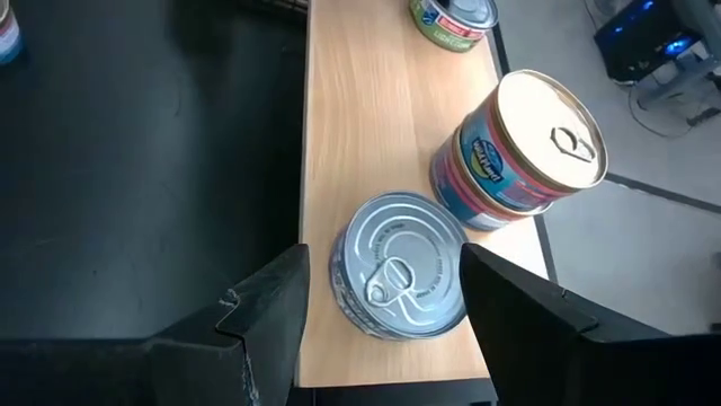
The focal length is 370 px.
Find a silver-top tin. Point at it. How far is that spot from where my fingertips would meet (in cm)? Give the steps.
Where the fingertips would meet: at (394, 261), depth ≈ 10.9 cm
Silver-top tin: at (397, 265), depth ≈ 20.7 cm
Forward = object depth - fingertip depth = 20.7 - 10.9 = 9.8 cm
Right of the fingertips ≈ 1.1 cm
Down from the fingertips ≈ 1.9 cm
Straight-line distance = sqrt(forward^2 + right^2 + down^2) = sqrt(9.8^2 + 1.1^2 + 1.9^2) = 10.0 cm
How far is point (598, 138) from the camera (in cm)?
24.0
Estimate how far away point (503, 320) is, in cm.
8.2
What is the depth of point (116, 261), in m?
0.308
